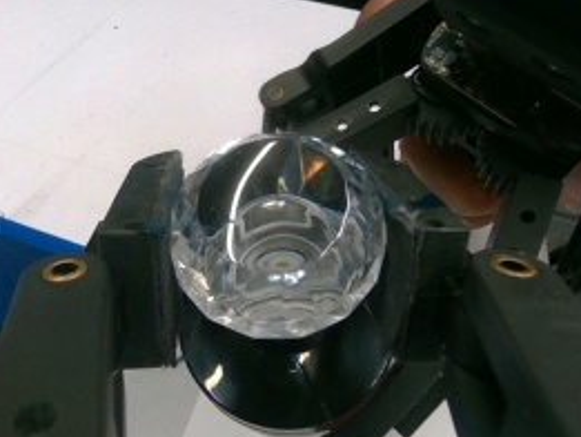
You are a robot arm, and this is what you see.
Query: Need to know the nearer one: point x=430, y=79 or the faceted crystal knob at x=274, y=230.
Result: the faceted crystal knob at x=274, y=230
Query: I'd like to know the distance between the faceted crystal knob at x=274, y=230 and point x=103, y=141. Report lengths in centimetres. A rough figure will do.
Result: 24 cm
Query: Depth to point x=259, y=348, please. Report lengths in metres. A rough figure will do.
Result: 0.10 m
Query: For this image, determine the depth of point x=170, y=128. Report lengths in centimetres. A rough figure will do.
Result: 31 cm
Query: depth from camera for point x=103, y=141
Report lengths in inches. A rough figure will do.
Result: 12 in
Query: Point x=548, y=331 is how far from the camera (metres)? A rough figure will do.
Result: 0.07 m
